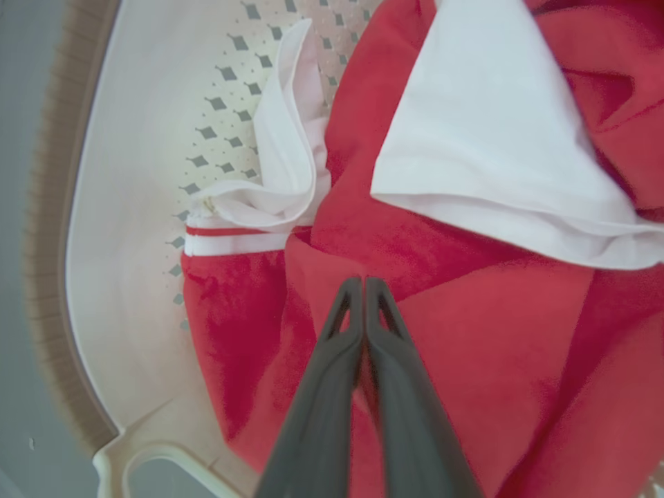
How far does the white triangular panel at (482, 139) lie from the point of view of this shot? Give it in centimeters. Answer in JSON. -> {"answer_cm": 12.6}
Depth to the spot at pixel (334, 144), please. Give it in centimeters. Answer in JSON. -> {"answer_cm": 17.8}
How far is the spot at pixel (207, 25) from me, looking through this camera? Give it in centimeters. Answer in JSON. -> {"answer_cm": 13.5}
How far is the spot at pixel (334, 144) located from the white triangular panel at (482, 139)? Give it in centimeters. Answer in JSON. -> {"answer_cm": 7.8}
